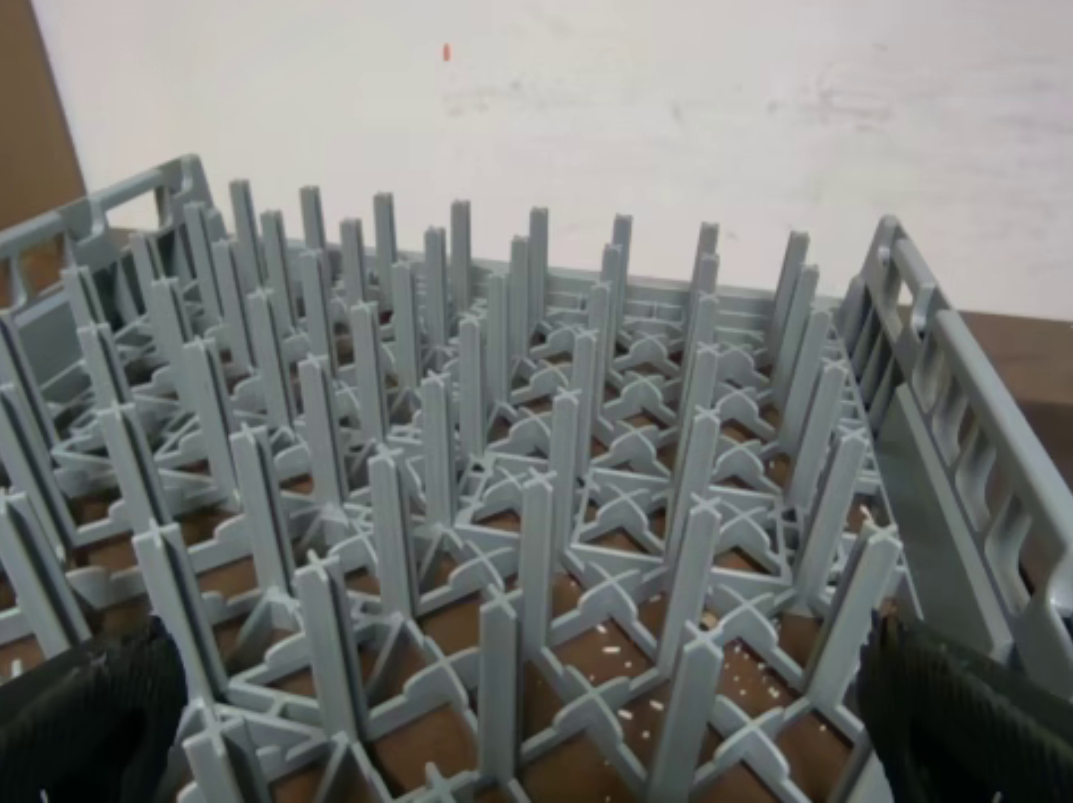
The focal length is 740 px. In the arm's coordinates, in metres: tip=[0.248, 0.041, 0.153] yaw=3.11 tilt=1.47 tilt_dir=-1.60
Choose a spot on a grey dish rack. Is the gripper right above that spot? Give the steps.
Grey dish rack: pixel (811, 433)
Where the gripper would land: below the picture
Error right in the picture ≈ 0.138 m
Error up in the picture ≈ 0.210 m
Picture right, in the arm's axes = (cos(yaw), sin(yaw)) = (cos(3.11), sin(3.11)) = (-1.000, 0.032)
Picture up, in the arm's axes = (-sin(yaw), cos(yaw)) = (-0.032, -1.000)
Move = error right × picture right + error up × picture up = 0.138 × (-1.000, 0.032) + 0.210 × (-0.032, -1.000) = (-0.145, -0.206) m
Target = tip + move = (0.248, 0.041) + (-0.145, -0.206) = (0.103, -0.165) m
Distance to move = √((-0.145)² + (-0.206)²) = 0.252 m
Lined up (within 0.02 m)? 0.252 ≥ 0.02, so no
